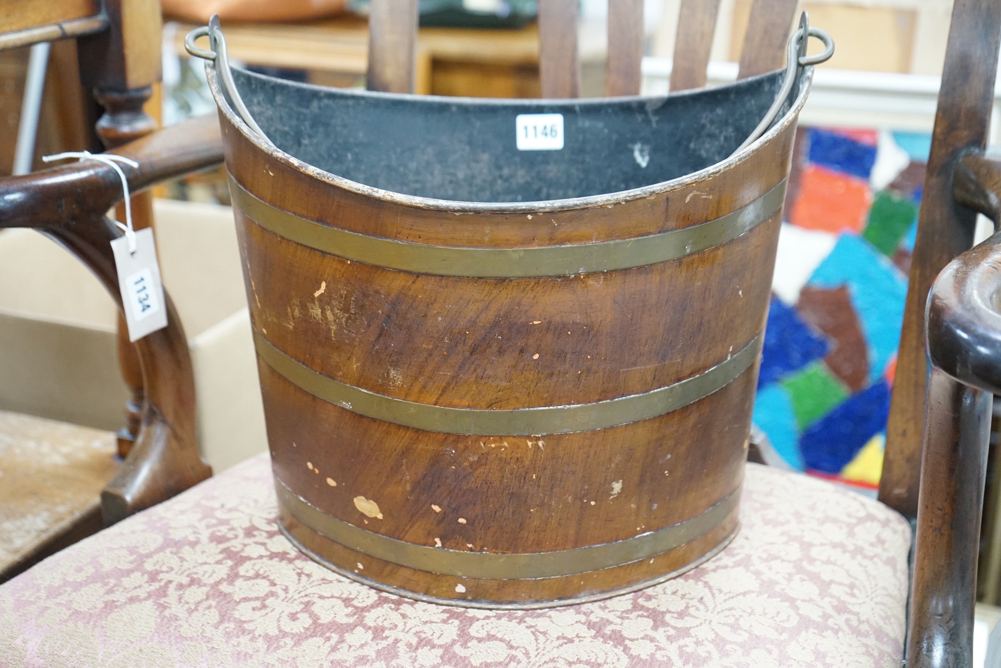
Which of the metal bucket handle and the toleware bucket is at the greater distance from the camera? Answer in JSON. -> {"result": "metal bucket handle"}
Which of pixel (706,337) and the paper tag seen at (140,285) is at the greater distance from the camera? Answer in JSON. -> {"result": "paper tag seen at (140,285)"}
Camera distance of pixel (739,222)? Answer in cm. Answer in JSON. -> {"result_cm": 75}
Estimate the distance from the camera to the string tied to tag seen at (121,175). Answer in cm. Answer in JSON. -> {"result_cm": 86}
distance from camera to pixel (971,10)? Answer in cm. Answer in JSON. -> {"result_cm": 83}
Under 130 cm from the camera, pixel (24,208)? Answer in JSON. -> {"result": true}
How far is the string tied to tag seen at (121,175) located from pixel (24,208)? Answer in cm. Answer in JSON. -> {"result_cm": 7}
